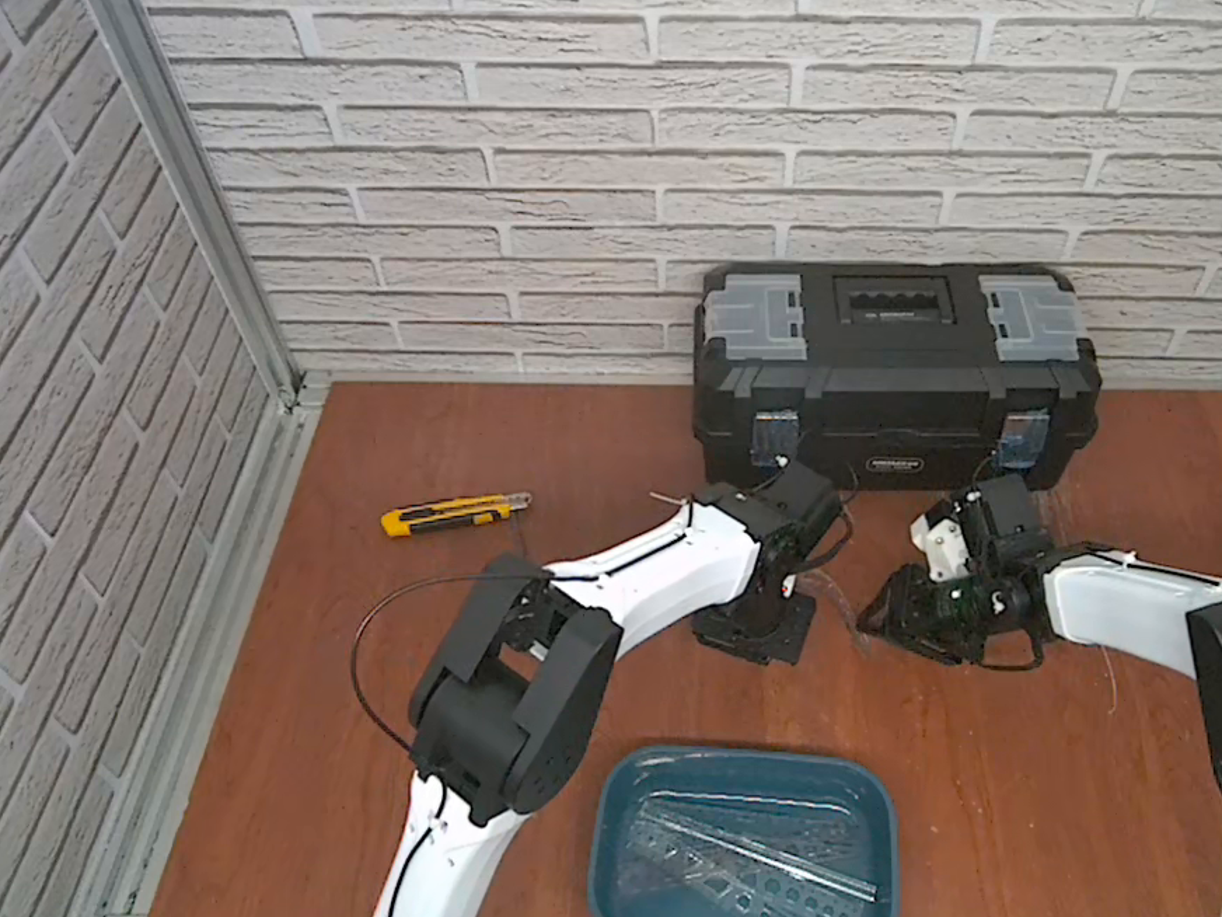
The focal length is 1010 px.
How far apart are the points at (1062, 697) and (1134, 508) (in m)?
0.266
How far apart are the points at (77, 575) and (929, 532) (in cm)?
75.6
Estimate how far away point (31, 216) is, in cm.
80.7
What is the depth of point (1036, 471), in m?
1.078
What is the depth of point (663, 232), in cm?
110.9
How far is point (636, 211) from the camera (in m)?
1.093
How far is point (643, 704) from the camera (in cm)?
96.1
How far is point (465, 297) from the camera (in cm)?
117.2
